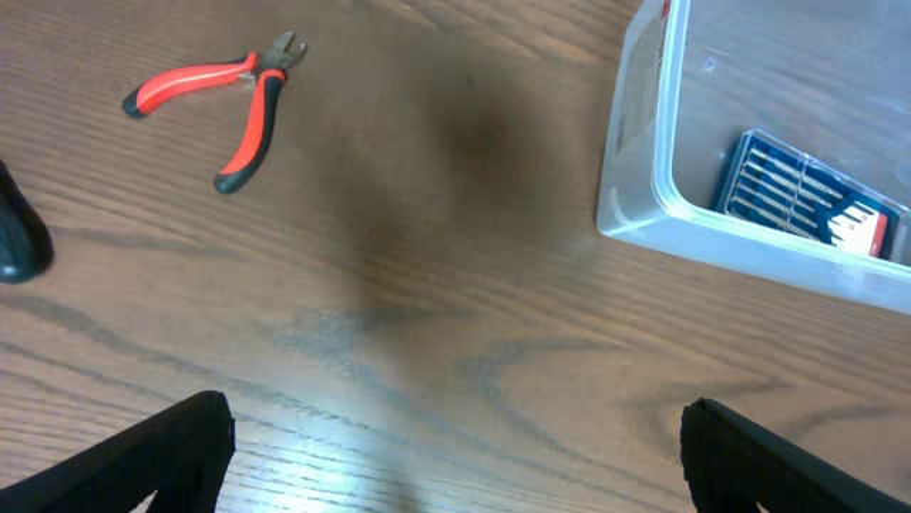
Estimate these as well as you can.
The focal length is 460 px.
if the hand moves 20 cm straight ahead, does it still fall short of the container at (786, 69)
Yes.

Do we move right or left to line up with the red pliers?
My answer: left.

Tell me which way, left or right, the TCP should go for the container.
That's right.

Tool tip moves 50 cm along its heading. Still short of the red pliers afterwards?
No.

